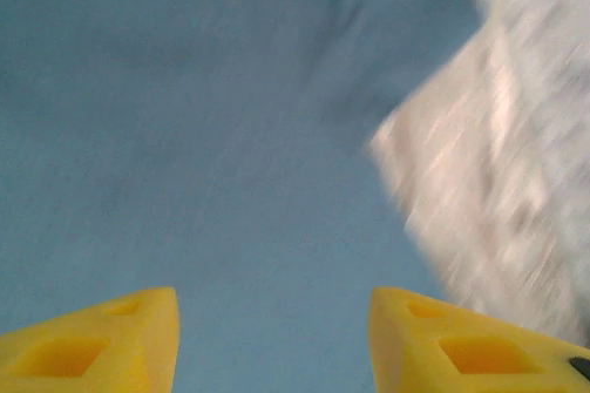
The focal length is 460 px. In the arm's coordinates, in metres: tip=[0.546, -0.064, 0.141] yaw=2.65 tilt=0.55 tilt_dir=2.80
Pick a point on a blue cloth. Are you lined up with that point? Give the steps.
Blue cloth: pixel (149, 54)
Where the gripper would land: (120, 135)
Error right in the image ≈ 0.015 m
Error up in the image ≈ 0.032 m
Image right, in the arm's axes = (cos(yaw), sin(yaw)) = (cos(2.65), sin(2.65)) = (-0.882, 0.472)
Image up, in the arm's axes = (-sin(yaw), cos(yaw)) = (-0.472, -0.882)
Move = error right × image right + error up × image up = 0.015 × (-0.882, 0.472) + 0.032 × (-0.472, -0.882) = (-0.028, -0.021) m
Goal = tip + move = (0.546, -0.064) + (-0.028, -0.021) = (0.518, -0.085) m
Length of the move = √((-0.028)² + (-0.021)²) = 0.035 m
Lined up (within 0.02 m)? 0.035 ≥ 0.02, so no
